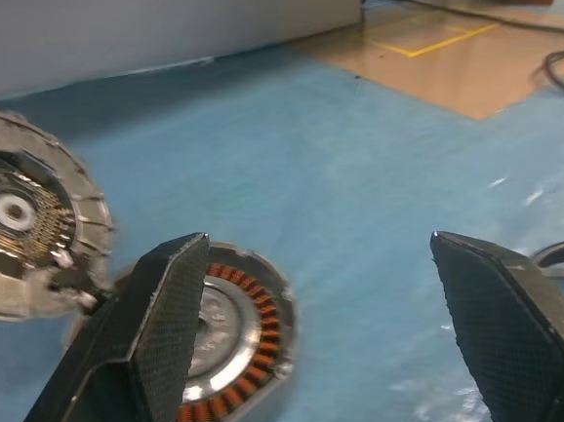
Which is closer to where the photo was taken from, pixel (527, 34) or pixel (510, 282)? pixel (510, 282)
Does pixel (183, 167) appear deeper in the image than pixel (521, 242)? (yes/no) Yes
From this vantage point, how far off is pixel (233, 416)? (in millimetres) A rough figure will do. 139
What's the depth to pixel (223, 185)? (in millimetres) A rough figure will do. 291
What's the straight distance from pixel (183, 167) over to pixel (233, 416)? (in millimetres) A rough figure will do. 220
